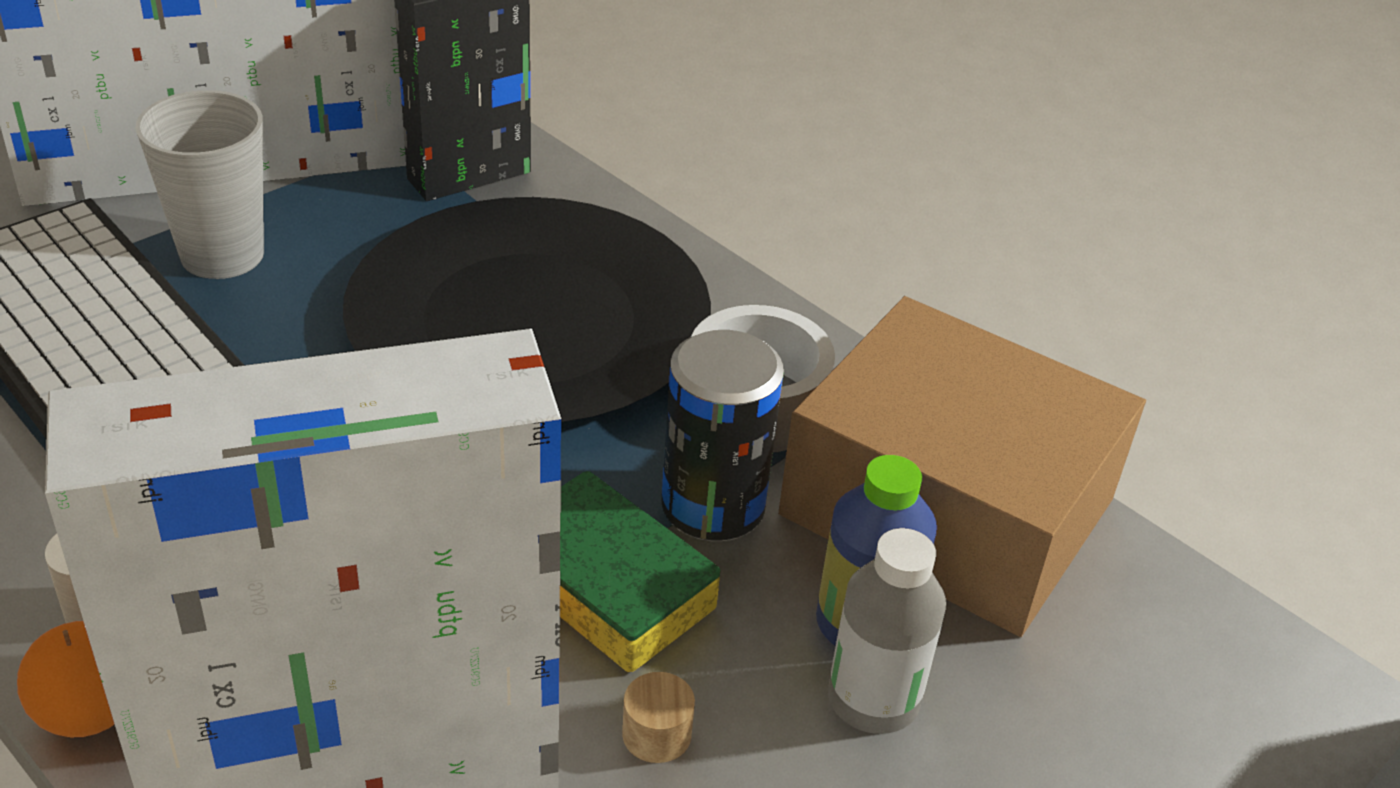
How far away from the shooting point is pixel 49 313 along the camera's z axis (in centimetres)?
105.8

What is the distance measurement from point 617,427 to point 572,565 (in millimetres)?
161

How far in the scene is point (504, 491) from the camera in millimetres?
611

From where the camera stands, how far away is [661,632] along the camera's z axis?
0.88m

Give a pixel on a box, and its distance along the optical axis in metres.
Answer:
(976,450), 0.910 metres

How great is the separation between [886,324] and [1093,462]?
0.16 meters

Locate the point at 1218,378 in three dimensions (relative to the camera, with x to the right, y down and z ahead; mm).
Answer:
(794, -24, 2372)

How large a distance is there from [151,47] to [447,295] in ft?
0.92

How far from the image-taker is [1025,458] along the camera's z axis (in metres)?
0.91

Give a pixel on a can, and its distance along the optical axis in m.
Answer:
[720, 434], 0.896 m

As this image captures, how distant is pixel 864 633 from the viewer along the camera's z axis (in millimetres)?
815

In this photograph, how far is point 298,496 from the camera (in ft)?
1.91

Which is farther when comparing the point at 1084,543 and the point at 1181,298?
the point at 1181,298

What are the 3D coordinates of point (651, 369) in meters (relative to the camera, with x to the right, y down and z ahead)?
(-0.033, -0.017, 1.059)

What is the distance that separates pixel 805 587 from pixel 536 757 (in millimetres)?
256

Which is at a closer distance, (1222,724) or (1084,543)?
(1222,724)

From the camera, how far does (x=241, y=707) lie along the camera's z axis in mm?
651

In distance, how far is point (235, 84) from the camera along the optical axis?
1.16m

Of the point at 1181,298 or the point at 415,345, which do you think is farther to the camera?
the point at 1181,298
